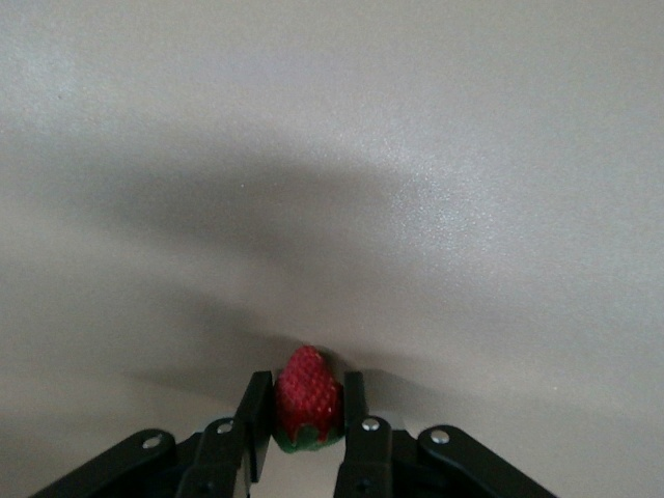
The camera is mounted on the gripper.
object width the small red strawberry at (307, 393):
1 in
